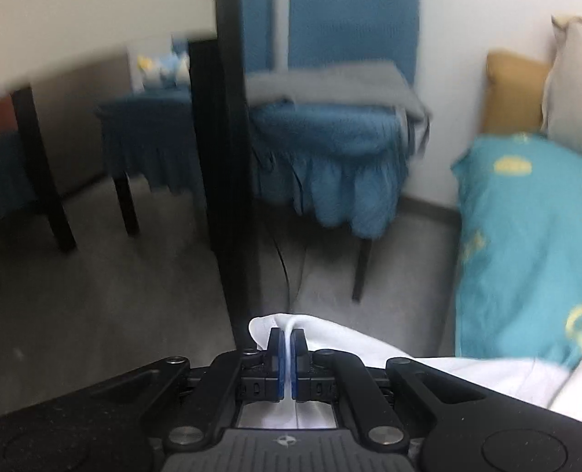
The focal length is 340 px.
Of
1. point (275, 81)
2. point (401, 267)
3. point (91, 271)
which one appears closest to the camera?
point (275, 81)

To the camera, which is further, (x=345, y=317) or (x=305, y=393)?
(x=345, y=317)

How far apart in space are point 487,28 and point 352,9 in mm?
361

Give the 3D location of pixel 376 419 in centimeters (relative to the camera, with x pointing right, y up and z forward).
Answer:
(1.8, -3.9, 6.4)

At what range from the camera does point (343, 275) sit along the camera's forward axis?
2.738ft

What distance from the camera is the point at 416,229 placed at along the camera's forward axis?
39.55 inches

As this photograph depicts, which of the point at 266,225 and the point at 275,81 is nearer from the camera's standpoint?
the point at 275,81

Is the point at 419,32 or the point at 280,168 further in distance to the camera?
the point at 419,32

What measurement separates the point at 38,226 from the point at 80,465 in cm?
103.5

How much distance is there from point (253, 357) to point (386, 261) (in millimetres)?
814

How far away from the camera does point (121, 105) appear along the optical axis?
642mm

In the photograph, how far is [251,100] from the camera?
0.555 m

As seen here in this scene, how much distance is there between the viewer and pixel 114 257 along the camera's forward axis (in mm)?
761

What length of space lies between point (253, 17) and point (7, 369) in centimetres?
105.2

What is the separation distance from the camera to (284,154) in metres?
0.614

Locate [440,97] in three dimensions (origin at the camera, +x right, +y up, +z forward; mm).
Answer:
(406, 382, 811)

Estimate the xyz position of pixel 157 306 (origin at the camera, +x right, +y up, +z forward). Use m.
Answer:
(-0.284, -0.147, 0.677)

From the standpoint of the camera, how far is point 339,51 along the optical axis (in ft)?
2.660

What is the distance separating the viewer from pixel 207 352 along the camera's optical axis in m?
0.615

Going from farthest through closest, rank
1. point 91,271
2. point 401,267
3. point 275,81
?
point 401,267, point 91,271, point 275,81

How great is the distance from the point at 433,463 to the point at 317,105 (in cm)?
58.7

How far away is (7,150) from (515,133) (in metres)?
1.386

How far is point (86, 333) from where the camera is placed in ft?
1.922
